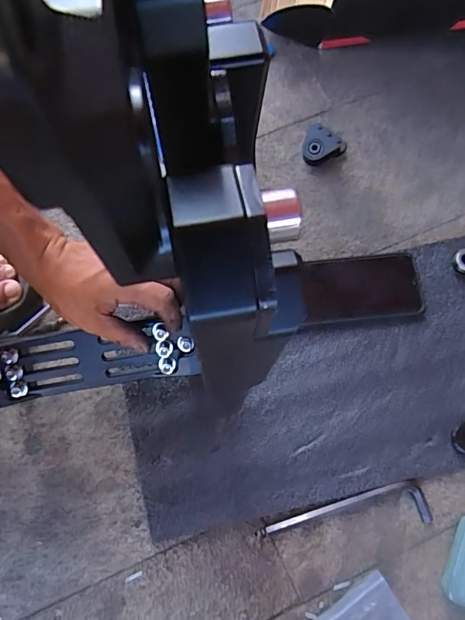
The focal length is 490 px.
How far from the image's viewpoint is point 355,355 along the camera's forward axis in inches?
20.89

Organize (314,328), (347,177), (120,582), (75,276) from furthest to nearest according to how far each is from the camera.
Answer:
(347,177), (314,328), (120,582), (75,276)

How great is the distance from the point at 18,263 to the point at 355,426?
1.181 feet

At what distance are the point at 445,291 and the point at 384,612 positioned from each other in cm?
34.5

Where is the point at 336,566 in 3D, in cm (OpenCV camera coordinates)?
(10.4, 25.6, 46.5)

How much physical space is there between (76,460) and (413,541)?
35.4 cm

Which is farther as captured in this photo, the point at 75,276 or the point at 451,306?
the point at 451,306

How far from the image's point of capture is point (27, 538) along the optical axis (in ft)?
1.532

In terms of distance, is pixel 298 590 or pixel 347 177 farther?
pixel 347 177

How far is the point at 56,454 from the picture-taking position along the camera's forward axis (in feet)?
1.616

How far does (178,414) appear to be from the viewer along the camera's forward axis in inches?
19.62

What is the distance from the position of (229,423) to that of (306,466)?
90mm

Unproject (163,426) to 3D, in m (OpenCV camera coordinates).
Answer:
(-0.072, 0.121, 0.492)

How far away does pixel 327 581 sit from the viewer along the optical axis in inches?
18.12

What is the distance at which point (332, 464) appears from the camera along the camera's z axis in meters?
0.489

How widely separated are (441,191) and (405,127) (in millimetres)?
94

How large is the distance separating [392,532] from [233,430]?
19.1 cm

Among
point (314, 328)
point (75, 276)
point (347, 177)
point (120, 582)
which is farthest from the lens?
point (347, 177)

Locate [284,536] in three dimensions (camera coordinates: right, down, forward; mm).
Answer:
(52, 229, 473)

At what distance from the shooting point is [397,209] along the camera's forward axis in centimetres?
60.0

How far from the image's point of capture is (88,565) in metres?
0.458

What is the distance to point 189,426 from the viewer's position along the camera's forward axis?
1.622 feet

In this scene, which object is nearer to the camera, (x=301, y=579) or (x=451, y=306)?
(x=301, y=579)
